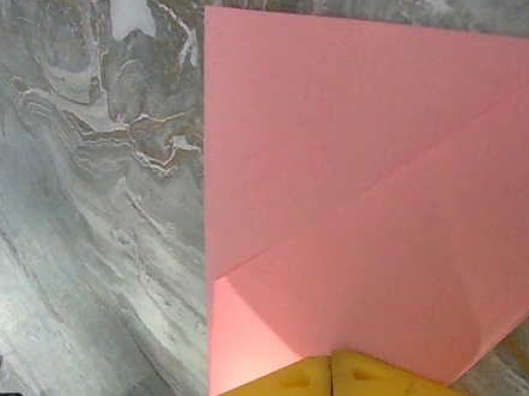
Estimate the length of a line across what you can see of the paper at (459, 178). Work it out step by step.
Physical size ≈ 5.0 cm
Opposite edges: (452, 32), (469, 366)
Apparent size = √((469 - 452)² + (366 - 32)²) = 334 px
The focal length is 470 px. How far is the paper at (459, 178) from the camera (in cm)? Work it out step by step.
Distance from the camera = focal length × physical size / apparent size = 470 × 5.0 / 334 = 7.0 cm
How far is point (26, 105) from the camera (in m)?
0.18
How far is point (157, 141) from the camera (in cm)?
12.2
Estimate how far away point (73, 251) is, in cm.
18.5
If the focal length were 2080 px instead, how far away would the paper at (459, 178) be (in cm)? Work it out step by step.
Distance from the camera = focal length × physical size / apparent size = 2080 × 5.0 / 334 = 31.1 cm
